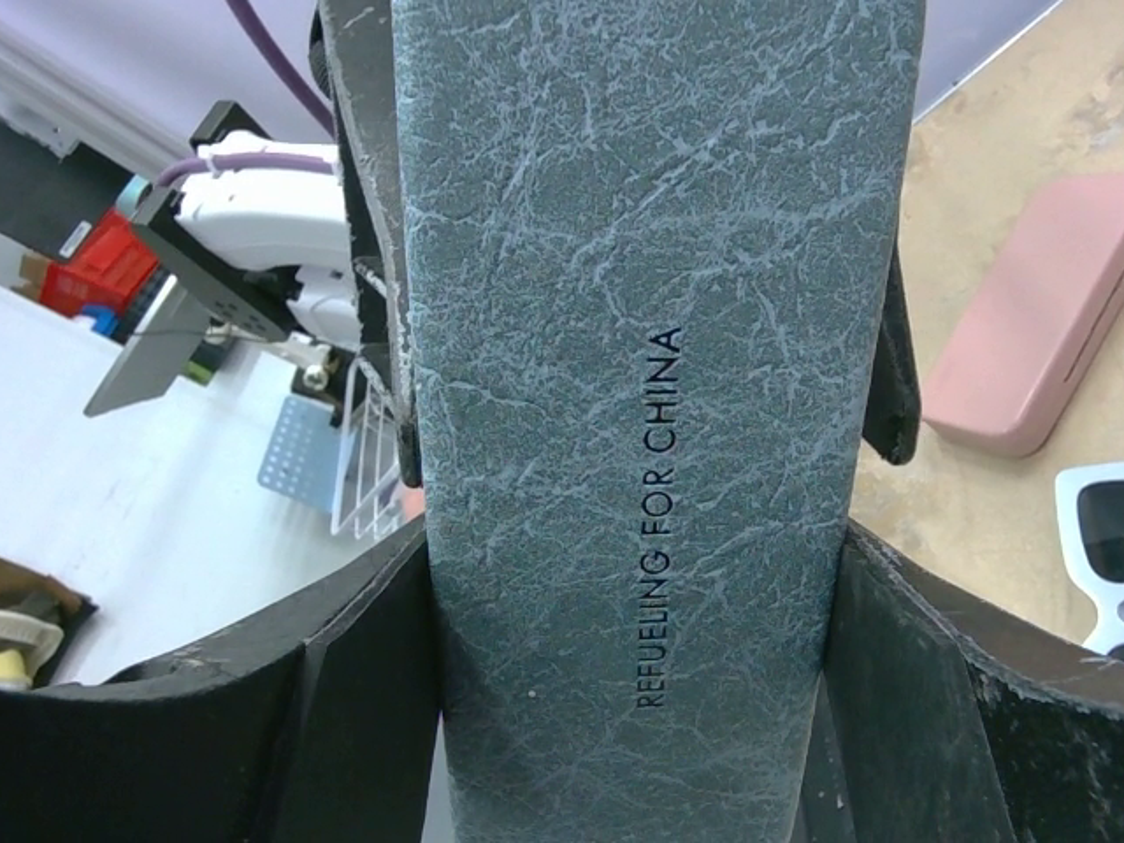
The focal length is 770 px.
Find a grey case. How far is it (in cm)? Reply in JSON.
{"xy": [654, 144], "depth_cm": 9.6}
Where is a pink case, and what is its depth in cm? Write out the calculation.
Pixel: (1093, 220)
Edges: (966, 444), (1121, 174)
Span in the image = √((1121 − 966)² + (444 − 174)²) = 311 px
Real span ≈ 16.5 cm
Distance = focal length × real span / span in the image = 770 × 16.5 / 311 = 40.9 cm
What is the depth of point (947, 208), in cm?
53.4
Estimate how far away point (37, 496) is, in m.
2.192
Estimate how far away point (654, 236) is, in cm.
10.0
